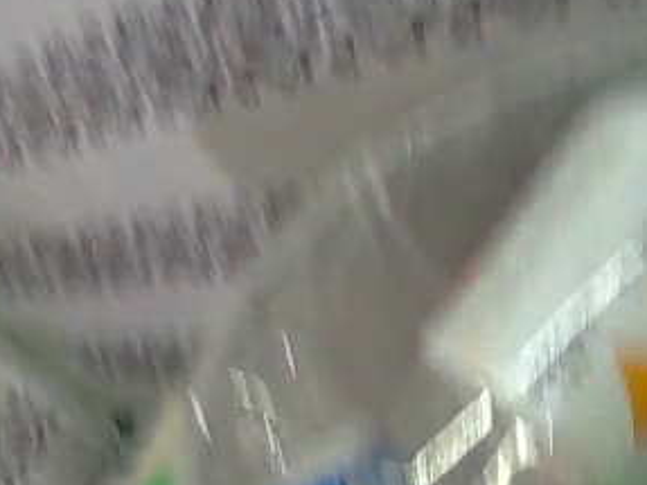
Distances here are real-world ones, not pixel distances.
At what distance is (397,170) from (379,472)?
0.477 feet

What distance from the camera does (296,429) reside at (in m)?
0.356

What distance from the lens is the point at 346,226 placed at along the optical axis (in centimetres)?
38.8

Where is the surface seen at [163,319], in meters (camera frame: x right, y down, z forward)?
(-0.125, 0.060, 0.680)

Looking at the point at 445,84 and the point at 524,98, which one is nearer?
the point at 524,98

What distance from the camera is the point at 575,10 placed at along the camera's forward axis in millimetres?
344

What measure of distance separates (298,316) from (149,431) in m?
0.497

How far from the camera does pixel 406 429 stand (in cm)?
28.0

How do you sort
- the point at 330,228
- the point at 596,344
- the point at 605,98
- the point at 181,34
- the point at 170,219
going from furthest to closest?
the point at 170,219 > the point at 181,34 > the point at 330,228 > the point at 605,98 > the point at 596,344

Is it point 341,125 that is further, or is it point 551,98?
point 341,125

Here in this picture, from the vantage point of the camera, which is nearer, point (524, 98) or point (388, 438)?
point (388, 438)

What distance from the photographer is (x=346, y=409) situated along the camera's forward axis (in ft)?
1.280

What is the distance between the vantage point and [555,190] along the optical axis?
27.4 cm

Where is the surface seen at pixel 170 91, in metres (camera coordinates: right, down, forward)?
(-0.080, -0.078, 0.457)

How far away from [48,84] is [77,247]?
172 millimetres

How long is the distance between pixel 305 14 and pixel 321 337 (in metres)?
0.139

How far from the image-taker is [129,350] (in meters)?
0.754

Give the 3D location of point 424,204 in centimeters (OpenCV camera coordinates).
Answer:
(4.2, -1.6, 39.3)

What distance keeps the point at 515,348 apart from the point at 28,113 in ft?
1.188

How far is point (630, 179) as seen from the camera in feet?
0.859

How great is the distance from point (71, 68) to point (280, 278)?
18.4cm

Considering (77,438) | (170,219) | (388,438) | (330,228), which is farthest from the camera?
(77,438)

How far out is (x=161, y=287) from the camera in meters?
0.639
